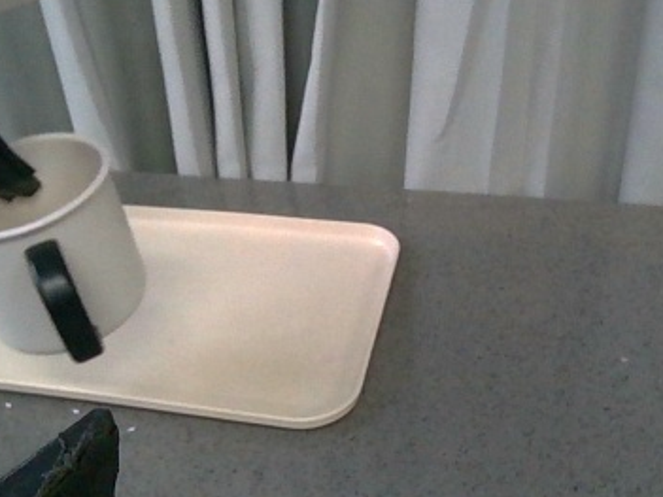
* **depth offset the point at (x=454, y=242) relative to the point at (x=23, y=320) (centimetres):** 19
* **estimated depth of the point at (x=237, y=261) (centimetres):** 59
* **the point at (x=322, y=150) depth (from camera) (centimetres):** 69
* **the point at (x=322, y=150) → the point at (x=374, y=10) length (centimetres):** 13
* **nearer to lens (the point at (x=17, y=274) / the point at (x=374, y=10)):** point at (x=17, y=274)
* **sensor-to-point at (x=397, y=231) distance (centimetres):** 62
* **line length the point at (x=237, y=261) to the point at (x=454, y=242) (centimetres):** 17
